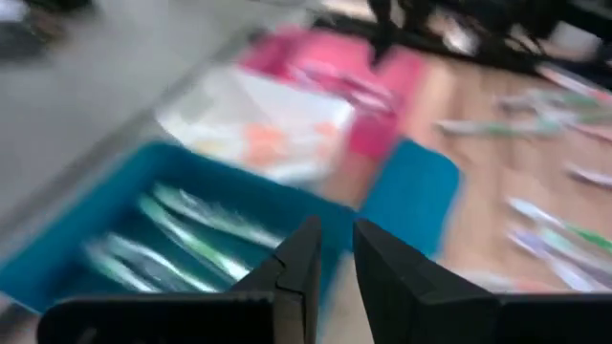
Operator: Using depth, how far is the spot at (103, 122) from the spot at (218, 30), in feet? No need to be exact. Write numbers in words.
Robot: four feet
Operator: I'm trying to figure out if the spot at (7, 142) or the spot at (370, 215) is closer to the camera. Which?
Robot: the spot at (370, 215)
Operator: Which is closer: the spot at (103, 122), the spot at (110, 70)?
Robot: the spot at (103, 122)
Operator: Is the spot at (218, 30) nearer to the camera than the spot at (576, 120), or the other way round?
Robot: the spot at (576, 120)
